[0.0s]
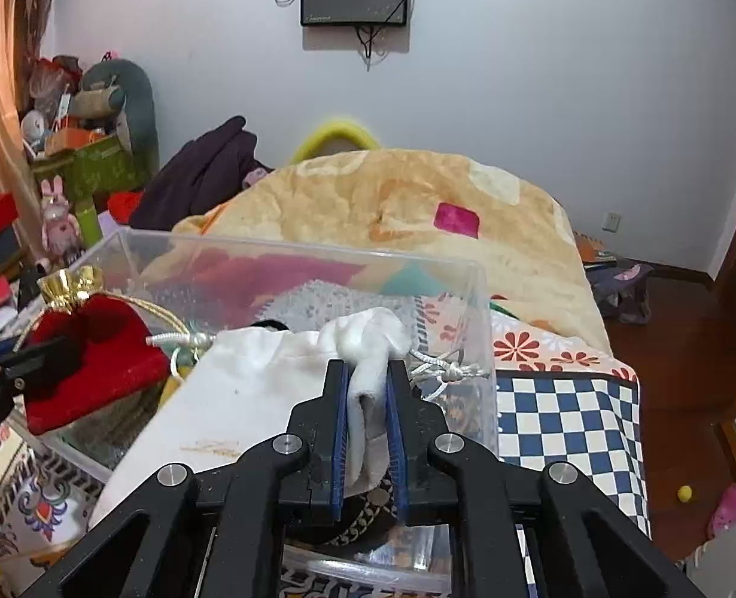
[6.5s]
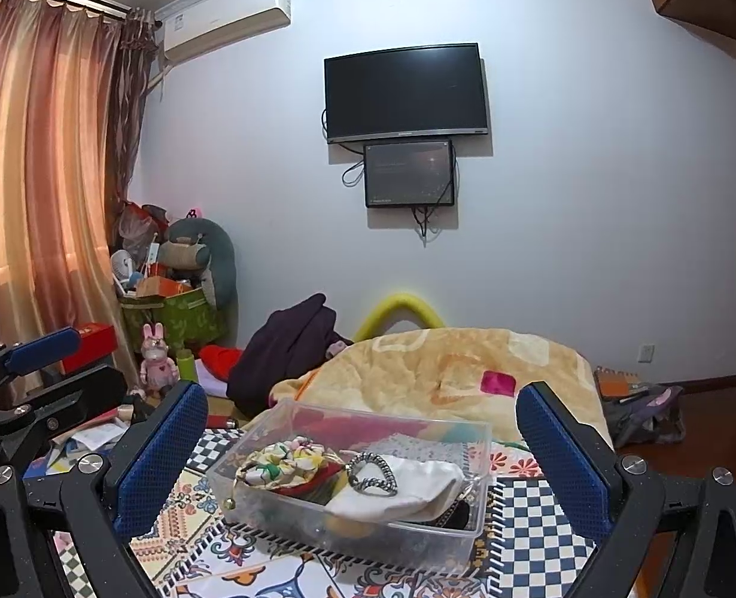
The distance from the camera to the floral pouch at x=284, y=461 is 311 mm.
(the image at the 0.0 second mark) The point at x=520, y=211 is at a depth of 678 mm.
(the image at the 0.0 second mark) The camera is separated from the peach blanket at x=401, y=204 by 671 mm.
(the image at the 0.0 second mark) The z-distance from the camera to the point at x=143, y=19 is 1099 mm.
